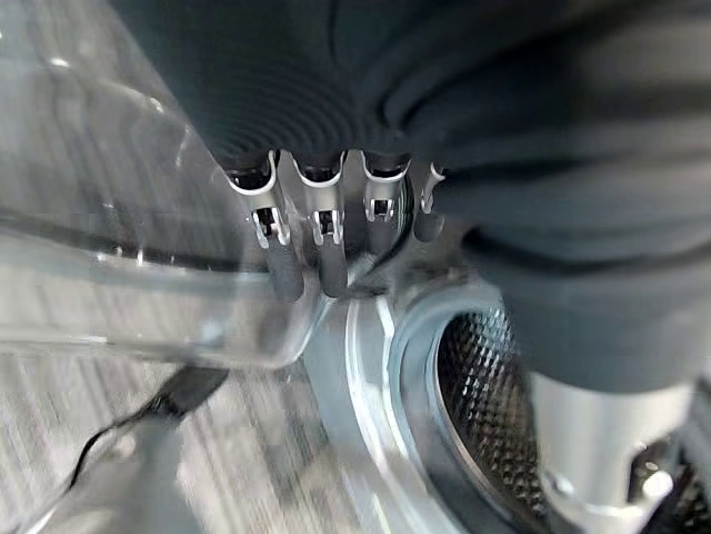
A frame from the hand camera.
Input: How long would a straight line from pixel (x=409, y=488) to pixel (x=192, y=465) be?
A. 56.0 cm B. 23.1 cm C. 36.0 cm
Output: C. 36.0 cm
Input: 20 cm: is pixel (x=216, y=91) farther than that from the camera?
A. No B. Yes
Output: A. No
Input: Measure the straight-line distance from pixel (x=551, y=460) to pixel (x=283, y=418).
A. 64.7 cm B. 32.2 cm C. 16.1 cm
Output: A. 64.7 cm
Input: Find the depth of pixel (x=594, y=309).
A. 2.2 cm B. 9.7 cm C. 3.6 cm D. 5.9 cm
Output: D. 5.9 cm
